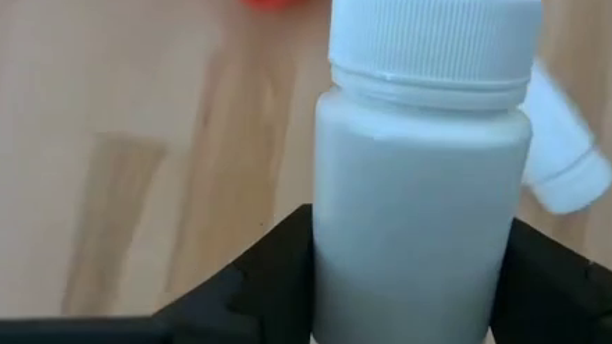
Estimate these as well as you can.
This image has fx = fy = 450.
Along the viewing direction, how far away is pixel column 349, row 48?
7.1 cm.
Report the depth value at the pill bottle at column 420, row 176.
6.9 cm.
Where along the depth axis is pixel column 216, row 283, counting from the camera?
7.1 cm.
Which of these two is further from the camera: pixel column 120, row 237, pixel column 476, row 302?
Pixel column 120, row 237.
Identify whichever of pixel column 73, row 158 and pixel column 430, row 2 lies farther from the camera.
Pixel column 73, row 158.
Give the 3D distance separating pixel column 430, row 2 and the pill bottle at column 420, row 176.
2.6 cm.
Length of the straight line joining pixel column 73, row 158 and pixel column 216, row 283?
17.5 cm.
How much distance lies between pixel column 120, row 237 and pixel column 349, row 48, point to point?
18.3 cm.
